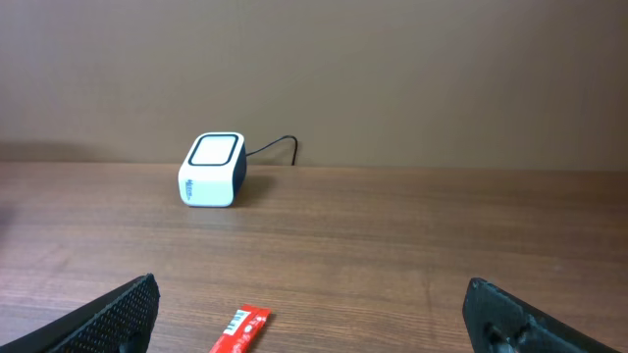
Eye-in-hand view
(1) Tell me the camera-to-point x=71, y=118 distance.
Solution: 68.3 cm.
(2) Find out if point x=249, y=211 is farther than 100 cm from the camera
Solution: No.
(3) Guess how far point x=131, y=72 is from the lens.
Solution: 61.6 cm.
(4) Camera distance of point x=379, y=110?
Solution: 57.7 cm.
